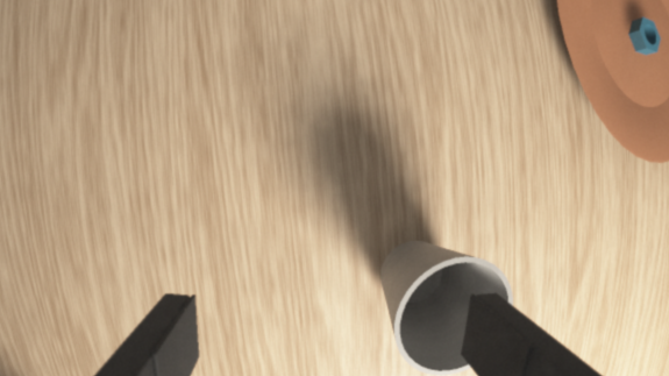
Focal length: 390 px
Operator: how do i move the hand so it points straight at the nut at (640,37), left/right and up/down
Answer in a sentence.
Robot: Go 31.6 centimetres to the right and 15.9 centimetres up.
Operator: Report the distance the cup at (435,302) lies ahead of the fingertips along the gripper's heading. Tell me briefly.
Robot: 16.6 centimetres or so.
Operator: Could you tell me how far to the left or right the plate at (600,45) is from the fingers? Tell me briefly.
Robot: Probably 26.8 centimetres to the right.
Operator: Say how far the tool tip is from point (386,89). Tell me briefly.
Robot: Something like 21.3 centimetres.
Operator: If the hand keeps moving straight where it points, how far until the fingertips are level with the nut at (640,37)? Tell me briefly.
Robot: Roughly 16.8 centimetres ahead of the tips.
